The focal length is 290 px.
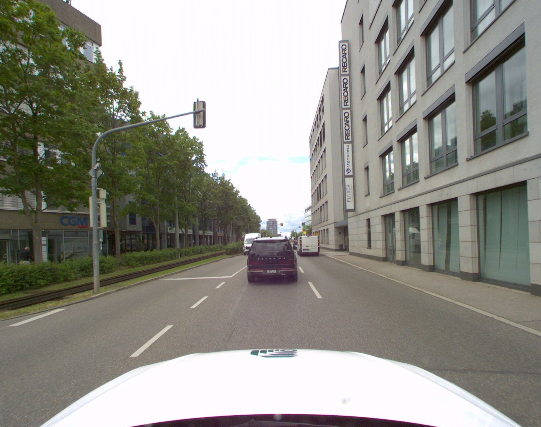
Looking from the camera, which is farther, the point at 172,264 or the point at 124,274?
the point at 172,264

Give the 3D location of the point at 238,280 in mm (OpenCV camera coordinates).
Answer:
(-1297, 2707, 11368)

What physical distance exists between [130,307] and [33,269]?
8.24 metres

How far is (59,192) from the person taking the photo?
1515 centimetres

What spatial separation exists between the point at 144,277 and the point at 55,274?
3.73 meters

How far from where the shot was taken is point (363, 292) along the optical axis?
794 cm

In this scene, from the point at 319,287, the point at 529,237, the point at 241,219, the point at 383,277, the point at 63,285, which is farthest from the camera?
the point at 241,219

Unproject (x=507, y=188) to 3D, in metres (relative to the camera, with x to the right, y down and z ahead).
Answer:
(6.78, -0.68, 8.28)

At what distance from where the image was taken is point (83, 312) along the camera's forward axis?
22.3 ft

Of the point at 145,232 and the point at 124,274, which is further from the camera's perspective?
the point at 145,232

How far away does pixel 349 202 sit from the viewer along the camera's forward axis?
23.0 metres

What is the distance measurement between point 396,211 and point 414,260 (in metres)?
2.82

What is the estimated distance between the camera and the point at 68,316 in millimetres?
6511

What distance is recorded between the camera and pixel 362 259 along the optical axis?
63.3 ft

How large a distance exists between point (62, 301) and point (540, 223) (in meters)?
12.8

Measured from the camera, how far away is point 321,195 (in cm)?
4190

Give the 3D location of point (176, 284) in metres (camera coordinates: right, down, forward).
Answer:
(-3.81, 2.85, 11.24)

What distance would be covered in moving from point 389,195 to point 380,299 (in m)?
10.2

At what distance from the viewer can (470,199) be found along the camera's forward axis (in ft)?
30.2

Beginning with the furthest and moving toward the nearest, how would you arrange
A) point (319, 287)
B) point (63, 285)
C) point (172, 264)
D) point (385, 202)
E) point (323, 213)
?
1. point (323, 213)
2. point (172, 264)
3. point (385, 202)
4. point (63, 285)
5. point (319, 287)

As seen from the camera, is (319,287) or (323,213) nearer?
(319,287)

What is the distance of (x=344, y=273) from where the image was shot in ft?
40.8

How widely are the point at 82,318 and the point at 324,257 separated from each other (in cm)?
2087
